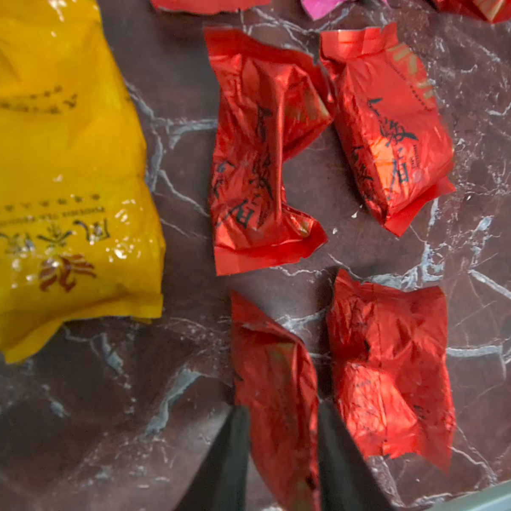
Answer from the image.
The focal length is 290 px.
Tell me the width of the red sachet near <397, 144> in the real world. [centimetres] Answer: 5.2 centimetres
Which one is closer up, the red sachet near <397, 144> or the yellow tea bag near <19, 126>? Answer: the yellow tea bag
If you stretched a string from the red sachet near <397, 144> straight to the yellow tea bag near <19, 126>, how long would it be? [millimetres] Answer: 145 millimetres
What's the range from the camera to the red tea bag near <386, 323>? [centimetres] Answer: 12.6 centimetres
